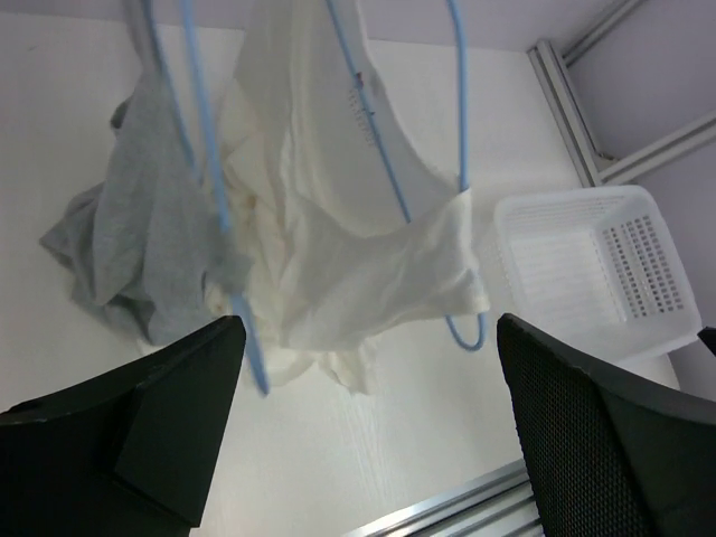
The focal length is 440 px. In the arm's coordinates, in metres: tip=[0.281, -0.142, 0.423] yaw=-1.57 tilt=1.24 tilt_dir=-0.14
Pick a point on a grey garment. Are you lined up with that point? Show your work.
Grey garment: at (123, 263)
Going straight down, the gripper lands at: (238, 396)
Offset right in the picture ≈ -0.129 m
Offset up in the picture ≈ 0.114 m
Picture right, in the arm's axes = (cos(yaw), sin(yaw)) = (cos(-1.57), sin(-1.57)) = (0.001, -1.000)
Picture up, in the arm's axes = (-sin(yaw), cos(yaw)) = (1.000, 0.001)
Move = offset right * picture right + offset up * picture up = -0.129 * (0.001, -1.000) + 0.114 * (1.000, 0.001) = (0.114, 0.129) m
Goal = tip + move = (0.281, -0.142) + (0.114, 0.129) = (0.395, -0.013) m
Distance to move = sqrt(0.114^2 + 0.129^2) = 0.172 m
Lined up (within 0.02 m)? 0.172 >= 0.02, so no
